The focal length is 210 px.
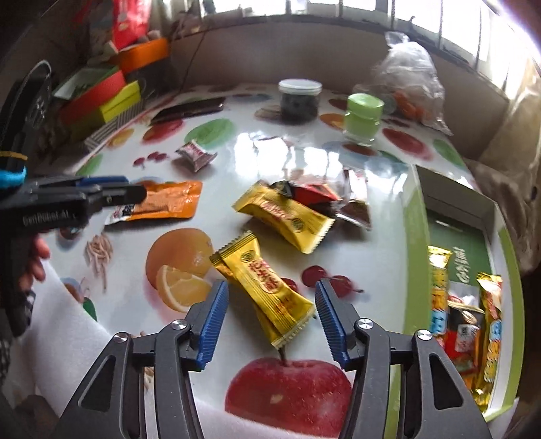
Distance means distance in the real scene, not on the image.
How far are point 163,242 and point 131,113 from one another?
19.79 inches

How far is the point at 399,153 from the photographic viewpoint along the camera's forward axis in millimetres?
251

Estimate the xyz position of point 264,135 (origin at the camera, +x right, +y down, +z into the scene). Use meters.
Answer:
(-0.008, -0.135, 0.276)

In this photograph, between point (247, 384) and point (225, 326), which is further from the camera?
point (225, 326)

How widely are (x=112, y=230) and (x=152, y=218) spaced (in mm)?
57

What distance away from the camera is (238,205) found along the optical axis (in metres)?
0.18

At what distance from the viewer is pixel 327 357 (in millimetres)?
115

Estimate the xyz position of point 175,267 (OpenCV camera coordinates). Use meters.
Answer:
(-0.078, 0.031, 0.158)

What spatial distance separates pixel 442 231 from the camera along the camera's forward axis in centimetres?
16.3

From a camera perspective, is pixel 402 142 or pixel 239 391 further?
pixel 402 142

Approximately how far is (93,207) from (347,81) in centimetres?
59.2

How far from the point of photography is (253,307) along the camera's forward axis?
139mm

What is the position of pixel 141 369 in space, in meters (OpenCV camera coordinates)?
(-0.055, 0.060, 0.061)

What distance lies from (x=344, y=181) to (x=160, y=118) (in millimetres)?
382

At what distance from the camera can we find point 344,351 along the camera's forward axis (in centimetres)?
6.7

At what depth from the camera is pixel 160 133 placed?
12.37 inches

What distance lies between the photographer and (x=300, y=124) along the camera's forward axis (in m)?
0.30

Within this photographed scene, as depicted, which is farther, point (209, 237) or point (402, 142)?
point (402, 142)

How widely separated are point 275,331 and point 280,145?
224 millimetres

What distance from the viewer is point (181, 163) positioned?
245mm

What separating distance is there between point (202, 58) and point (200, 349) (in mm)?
715

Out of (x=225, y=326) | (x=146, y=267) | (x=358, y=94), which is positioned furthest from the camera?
(x=358, y=94)

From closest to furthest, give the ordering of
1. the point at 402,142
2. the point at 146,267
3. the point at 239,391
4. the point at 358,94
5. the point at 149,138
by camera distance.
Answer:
the point at 239,391 → the point at 146,267 → the point at 358,94 → the point at 402,142 → the point at 149,138
